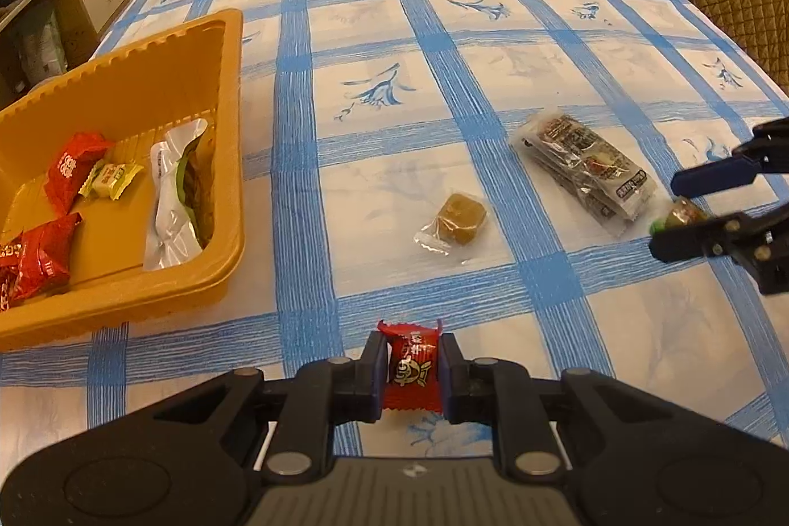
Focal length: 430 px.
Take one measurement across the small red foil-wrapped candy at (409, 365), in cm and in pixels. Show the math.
Real size ≈ 3.2 cm
Opposite edges: (409, 323), (409, 410)
Apparent size = 410 - 323 = 87 px
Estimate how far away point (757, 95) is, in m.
0.313
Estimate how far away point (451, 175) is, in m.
0.241
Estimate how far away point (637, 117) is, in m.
0.276
